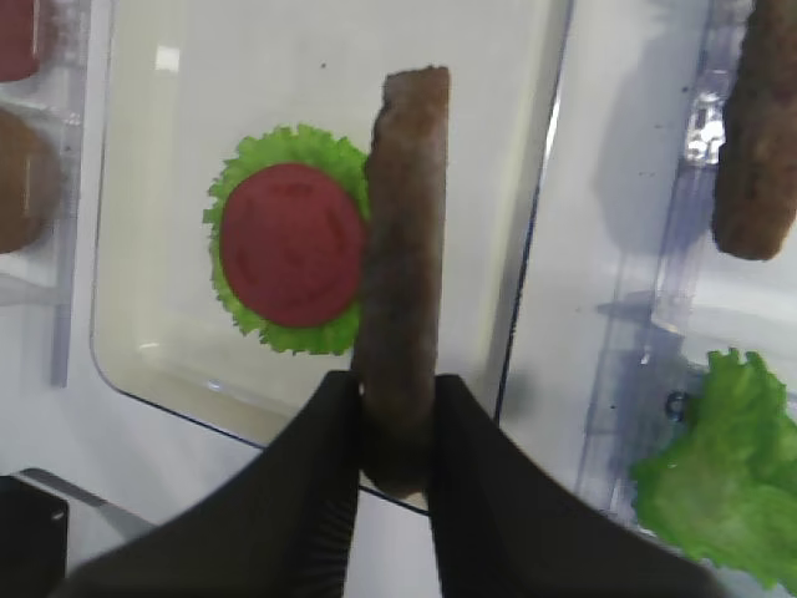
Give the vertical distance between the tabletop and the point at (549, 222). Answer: approximately 0 mm
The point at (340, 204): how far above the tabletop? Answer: approximately 30 mm
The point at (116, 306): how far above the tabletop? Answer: approximately 16 mm
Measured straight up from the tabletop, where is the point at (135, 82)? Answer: approximately 17 mm
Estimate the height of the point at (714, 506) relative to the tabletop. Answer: approximately 58 mm
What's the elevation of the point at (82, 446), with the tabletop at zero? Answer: approximately 0 mm
